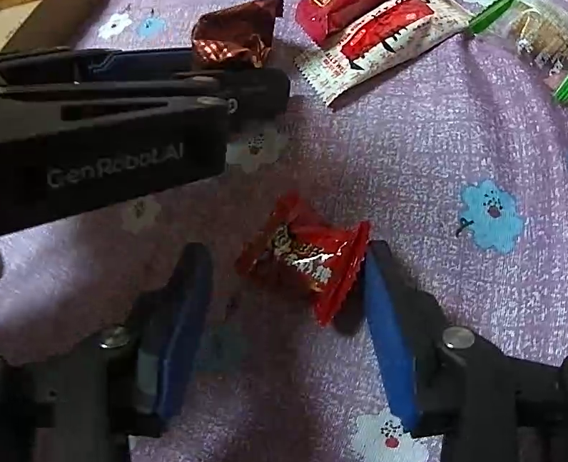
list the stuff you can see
Several wrapped snacks, a flowered cloth, black gripper fingers with blue pads, and a black device arm with lettering on it.
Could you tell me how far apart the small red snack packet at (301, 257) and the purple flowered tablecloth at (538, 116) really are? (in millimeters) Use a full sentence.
The small red snack packet at (301, 257) and the purple flowered tablecloth at (538, 116) are 92 mm apart.
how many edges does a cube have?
A cube has 12 edges.
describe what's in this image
A black gripper with blue-lined fingers is positioned around a small red wrapped packet on a purple floral cloth, with more wrapped snacks behind it.
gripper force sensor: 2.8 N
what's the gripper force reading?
2.8 N
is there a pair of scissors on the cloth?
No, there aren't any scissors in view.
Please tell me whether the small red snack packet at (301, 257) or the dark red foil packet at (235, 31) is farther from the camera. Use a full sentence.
In terms of distance to the camera, between the small red snack packet at (301, 257) and the dark red foil packet at (235, 31) the larger belongs to the dark red foil packet.
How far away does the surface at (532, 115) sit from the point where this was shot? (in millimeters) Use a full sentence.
From the viewpoint of this photo, the surface at (532, 115) is 128 mm away.
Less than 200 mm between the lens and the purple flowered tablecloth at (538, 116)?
Yes
